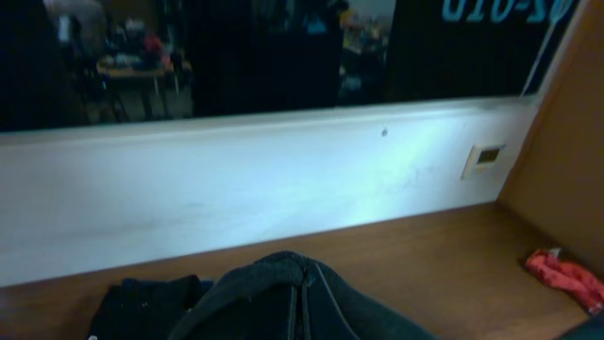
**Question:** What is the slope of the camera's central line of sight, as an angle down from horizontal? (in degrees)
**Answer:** 32 degrees

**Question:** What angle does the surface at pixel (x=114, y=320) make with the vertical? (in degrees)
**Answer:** 88 degrees

